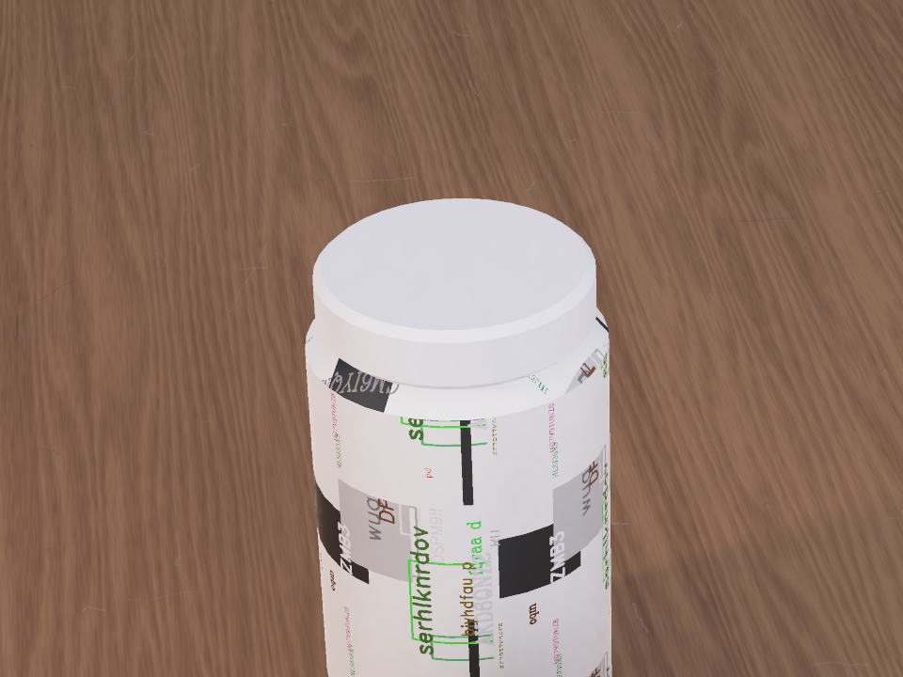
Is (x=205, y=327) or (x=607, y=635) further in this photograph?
(x=205, y=327)

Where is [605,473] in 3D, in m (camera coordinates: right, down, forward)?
(0.035, 0.031, 0.688)

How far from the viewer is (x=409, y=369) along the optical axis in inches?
25.61

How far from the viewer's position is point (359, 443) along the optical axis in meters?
0.665

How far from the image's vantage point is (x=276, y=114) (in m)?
1.021

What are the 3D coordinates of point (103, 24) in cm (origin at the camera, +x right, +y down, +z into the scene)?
(-12.5, -11.3, 108.6)

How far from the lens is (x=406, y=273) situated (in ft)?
2.190

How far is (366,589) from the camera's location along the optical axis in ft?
2.249

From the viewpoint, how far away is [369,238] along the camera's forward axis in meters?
0.682

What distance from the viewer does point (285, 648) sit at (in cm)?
76.3

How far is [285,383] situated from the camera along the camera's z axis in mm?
872

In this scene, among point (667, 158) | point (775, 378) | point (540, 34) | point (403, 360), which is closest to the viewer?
point (403, 360)

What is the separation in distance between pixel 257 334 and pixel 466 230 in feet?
0.732

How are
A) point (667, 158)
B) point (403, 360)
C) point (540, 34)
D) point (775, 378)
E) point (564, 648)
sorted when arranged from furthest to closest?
1. point (540, 34)
2. point (667, 158)
3. point (775, 378)
4. point (564, 648)
5. point (403, 360)

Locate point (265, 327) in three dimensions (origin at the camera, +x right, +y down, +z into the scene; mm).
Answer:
(-56, -3, 900)

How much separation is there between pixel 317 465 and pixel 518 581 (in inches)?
2.10

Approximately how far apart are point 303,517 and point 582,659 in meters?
0.135

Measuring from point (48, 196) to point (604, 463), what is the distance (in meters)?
0.341

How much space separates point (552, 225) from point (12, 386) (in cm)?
24.7

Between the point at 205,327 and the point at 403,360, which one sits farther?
the point at 205,327

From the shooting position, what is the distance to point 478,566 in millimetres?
672

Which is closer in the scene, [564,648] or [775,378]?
[564,648]

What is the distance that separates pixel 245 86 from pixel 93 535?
27.1cm
